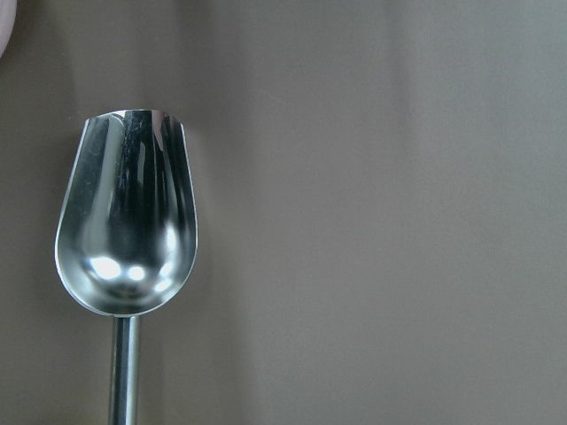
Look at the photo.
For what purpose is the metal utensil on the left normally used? Scooping dry goods or ice
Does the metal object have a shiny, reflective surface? Yes, the metal object has a shiny, reflective surface.
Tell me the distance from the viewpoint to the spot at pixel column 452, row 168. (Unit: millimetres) The camera is 308 mm from the spot at pixel column 452, row 168.
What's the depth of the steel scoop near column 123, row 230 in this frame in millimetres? About 288 mm.
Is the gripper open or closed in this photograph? No gripper fingers are visible, so it cannot be determined whether the gripper is open or closed.
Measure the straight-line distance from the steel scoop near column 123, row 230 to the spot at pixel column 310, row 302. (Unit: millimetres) approx 149 mm
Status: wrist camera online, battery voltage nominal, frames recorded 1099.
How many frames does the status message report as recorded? The status message reports 1099 recorded frames.
